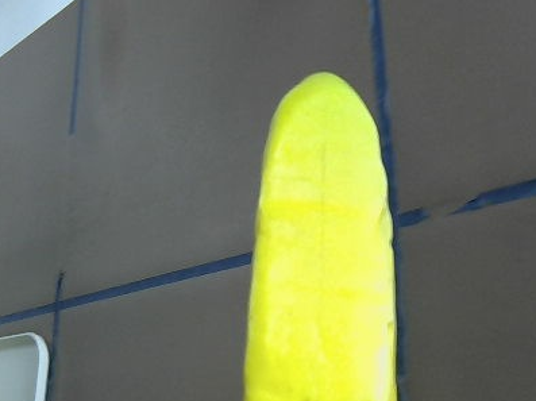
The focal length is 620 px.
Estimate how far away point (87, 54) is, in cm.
74.0
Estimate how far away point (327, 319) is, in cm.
13.2
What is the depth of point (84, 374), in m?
0.62
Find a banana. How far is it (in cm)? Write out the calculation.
Pixel: (320, 392)
Edges: (247, 343), (393, 346)
Apparent size = sqrt((393 - 247)^2 + (346 - 343)^2) = 146 px
Physical size ≈ 3.1 cm
Distance from the camera = focal length * physical size / apparent size = 620 * 3.1 / 146 = 13.2 cm
